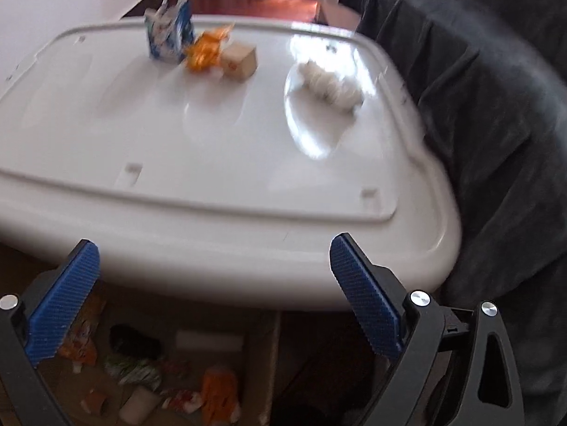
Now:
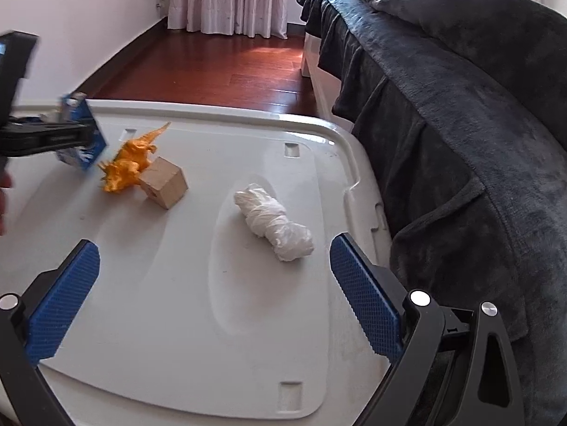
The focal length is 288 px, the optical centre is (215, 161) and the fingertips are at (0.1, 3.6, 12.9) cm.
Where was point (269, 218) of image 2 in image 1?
[329, 78]
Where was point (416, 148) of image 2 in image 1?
[428, 41]
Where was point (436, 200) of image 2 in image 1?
[445, 69]
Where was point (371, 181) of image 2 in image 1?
[396, 72]
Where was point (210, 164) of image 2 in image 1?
[270, 54]
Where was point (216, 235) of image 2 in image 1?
[286, 96]
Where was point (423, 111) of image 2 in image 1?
[430, 16]
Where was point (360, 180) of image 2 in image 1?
[387, 70]
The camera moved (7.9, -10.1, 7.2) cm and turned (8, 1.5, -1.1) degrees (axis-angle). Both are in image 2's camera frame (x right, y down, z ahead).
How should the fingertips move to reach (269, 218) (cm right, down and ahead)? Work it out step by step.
Same point in image 1: (329, 78)
Lens distortion: too large to triangulate
Depth by eye ≈ 25.1 cm
Right of the camera ≈ 4.9 cm
Down from the camera ≈ 5.1 cm
From the fingertips = (right, down, depth) − fingertips = (4.9, 5.1, 25.1) − (0.1, 3.6, 12.9) = (4.8, 1.5, 12.2) cm
Would closing now pinch that exact spot? no
